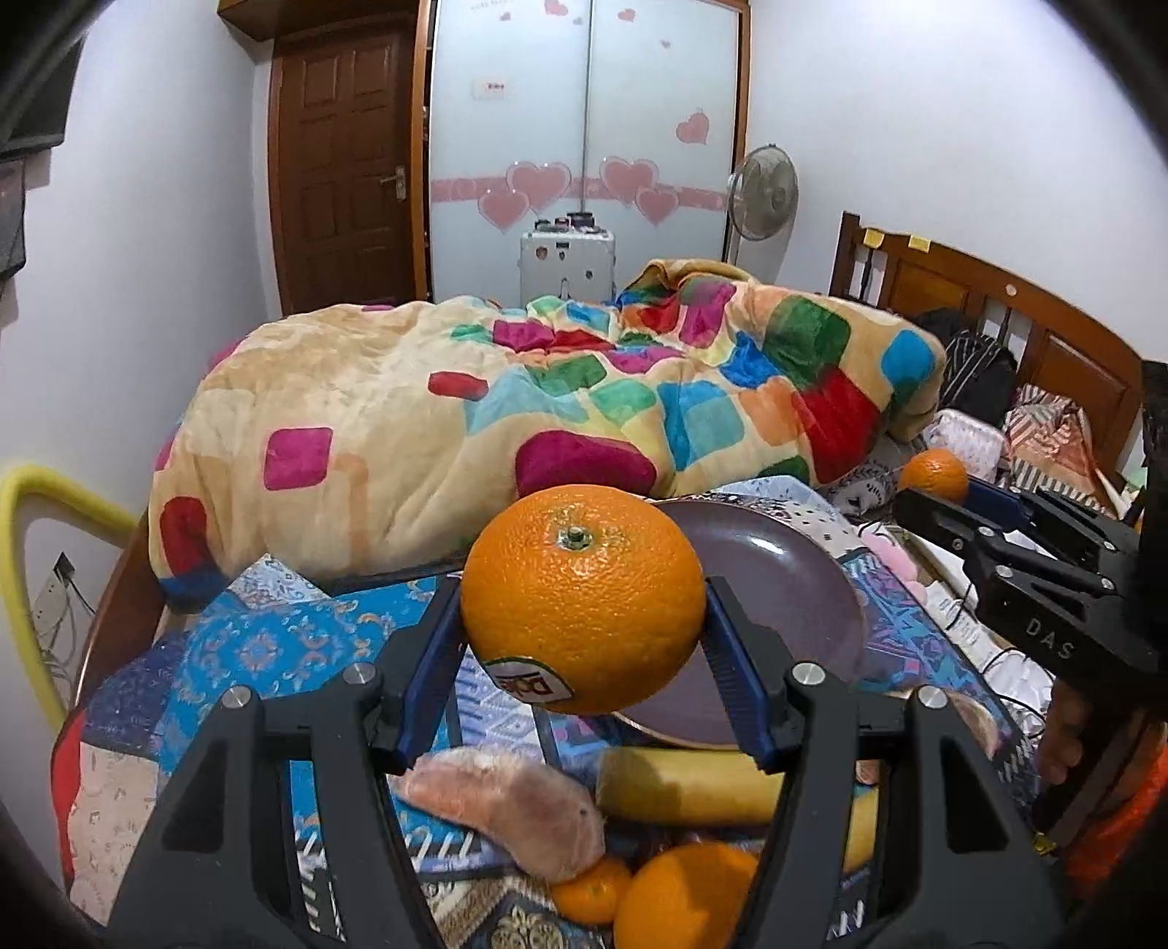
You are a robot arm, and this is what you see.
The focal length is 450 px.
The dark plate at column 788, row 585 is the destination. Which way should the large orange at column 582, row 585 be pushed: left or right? Right
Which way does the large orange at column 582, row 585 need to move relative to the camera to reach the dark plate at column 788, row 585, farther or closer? Farther
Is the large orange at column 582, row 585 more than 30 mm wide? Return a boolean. True
